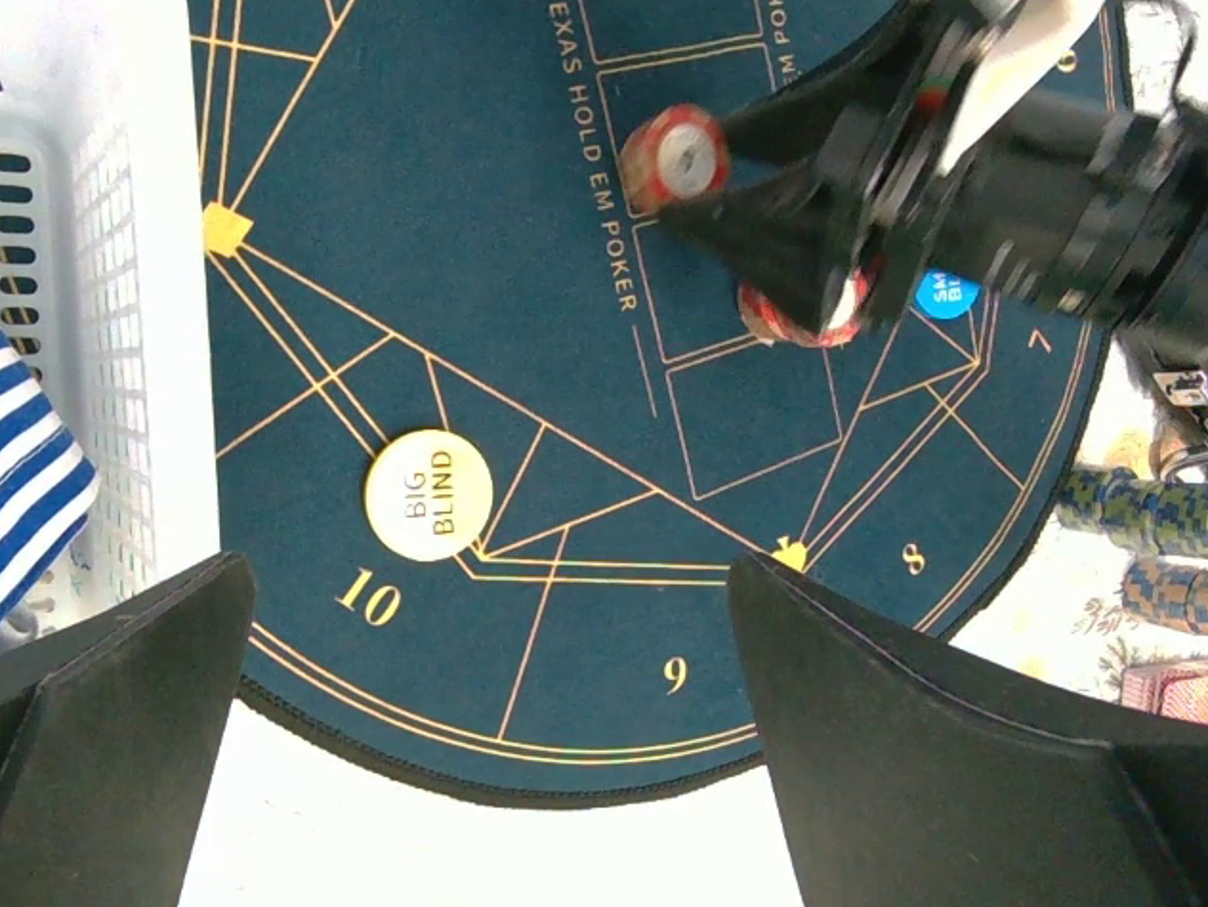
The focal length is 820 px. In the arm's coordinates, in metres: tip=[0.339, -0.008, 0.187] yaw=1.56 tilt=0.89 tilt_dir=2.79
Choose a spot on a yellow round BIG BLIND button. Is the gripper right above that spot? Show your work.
Yellow round BIG BLIND button: at (426, 491)
Going straight down, the gripper lands at: (327, 488)
Gap right in the image: about 0.037 m
Gap up in the image: about -0.002 m
Image right, in the arm's axes = (cos(yaw), sin(yaw)) = (cos(1.56), sin(1.56)) = (0.011, 1.000)
Image up, in the arm's axes = (-sin(yaw), cos(yaw)) = (-1.000, 0.011)
Move = gap right * image right + gap up * image up = 0.037 * (0.011, 1.000) + (-0.002) * (-1.000, 0.011) = (0.002, 0.037) m
Goal = tip + move = (0.339, -0.008) + (0.002, 0.037) = (0.341, 0.029) m
Distance to move = sqrt(0.002^2 + 0.037^2) = 0.037 m
Lined up (within 0.02 m)? 0.037 >= 0.02, so no
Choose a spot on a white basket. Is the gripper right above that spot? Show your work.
White basket: at (10, 90)
Going straight down, the gripper lands at: (327, 488)
Gap right in the image: about -0.097 m
Gap up in the image: about 0.124 m
Image right, in the arm's axes = (cos(yaw), sin(yaw)) = (cos(1.56), sin(1.56)) = (0.011, 1.000)
Image up, in the arm's axes = (-sin(yaw), cos(yaw)) = (-1.000, 0.011)
Move = gap right * image right + gap up * image up = -0.097 * (0.011, 1.000) + 0.124 * (-1.000, 0.011) = (-0.125, -0.096) m
Goal = tip + move = (0.339, -0.008) + (-0.125, -0.096) = (0.214, -0.104) m
Distance to move = sqrt((-0.125)^2 + (-0.096)^2) = 0.158 m
Lined up (within 0.02 m)? 0.158 >= 0.02, so no
